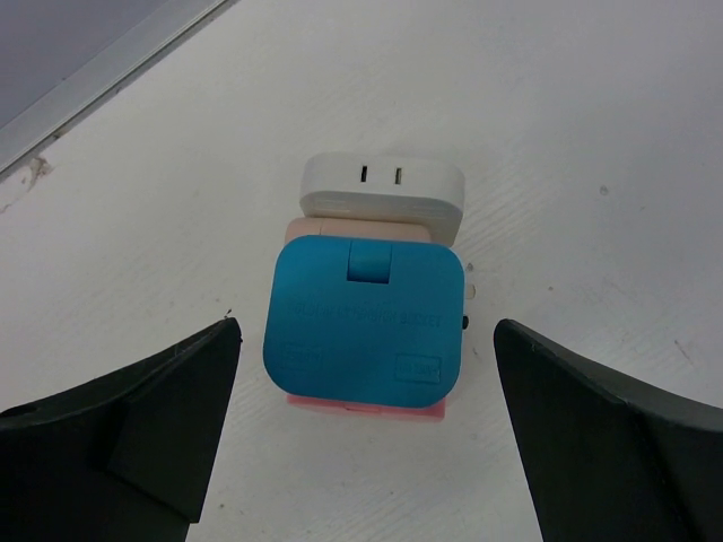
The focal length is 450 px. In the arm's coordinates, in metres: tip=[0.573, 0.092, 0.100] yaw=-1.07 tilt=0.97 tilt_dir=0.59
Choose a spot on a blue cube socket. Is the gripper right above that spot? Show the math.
Blue cube socket: pixel (365, 321)
Spot straight below the gripper: (366, 331)
Gap right in the picture ≈ 0.001 m
Gap up in the picture ≈ 0.003 m
Picture right, in the arm's axes = (cos(yaw), sin(yaw)) = (cos(-1.07), sin(-1.07)) = (0.480, -0.877)
Picture up, in the arm's axes = (-sin(yaw), cos(yaw)) = (0.877, 0.480)
Move = gap right × picture right + gap up × picture up = 0.001 × (0.480, -0.877) + 0.003 × (0.877, 0.480) = (0.003, 0.001) m
Target = tip + move = (0.573, 0.092) + (0.003, 0.001) = (0.576, 0.093) m
Distance to move = √(0.003² + 0.001²) = 0.003 m
Lined up (within 0.02 m)? 0.003 < 0.02, so yes
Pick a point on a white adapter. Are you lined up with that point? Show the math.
White adapter: pixel (430, 194)
Spot straight below the gripper: (366, 331)
Gap right in the picture ≈ 0.022 m
Gap up in the picture ≈ 0.049 m
Picture right, in the arm's axes = (cos(yaw), sin(yaw)) = (cos(-1.07), sin(-1.07)) = (0.480, -0.877)
Picture up, in the arm's axes = (-sin(yaw), cos(yaw)) = (0.877, 0.480)
Move = gap right × picture right + gap up × picture up = 0.022 × (0.480, -0.877) + 0.049 × (0.877, 0.480) = (0.054, 0.004) m
Target = tip + move = (0.573, 0.092) + (0.054, 0.004) = (0.627, 0.096) m
Distance to move = √(0.054² + 0.004²) = 0.054 m
Lined up (within 0.02 m)? 0.054 ≥ 0.02, so no
